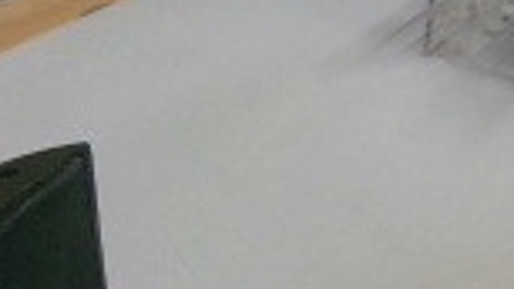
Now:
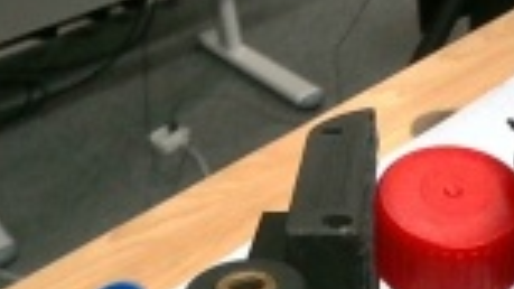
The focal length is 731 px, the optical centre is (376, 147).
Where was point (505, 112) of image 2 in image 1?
out of view
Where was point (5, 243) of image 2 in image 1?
out of view
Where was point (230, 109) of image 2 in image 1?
out of view
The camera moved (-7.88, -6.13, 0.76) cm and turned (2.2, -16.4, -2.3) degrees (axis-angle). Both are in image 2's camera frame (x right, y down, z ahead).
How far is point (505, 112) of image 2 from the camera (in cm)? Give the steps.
Match in image 1: out of view, so can't triangulate
Depth by eye ≈ 52.1 cm
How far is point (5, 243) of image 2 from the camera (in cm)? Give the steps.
Match in image 1: out of view, so can't triangulate
Depth by eye ≈ 134.3 cm
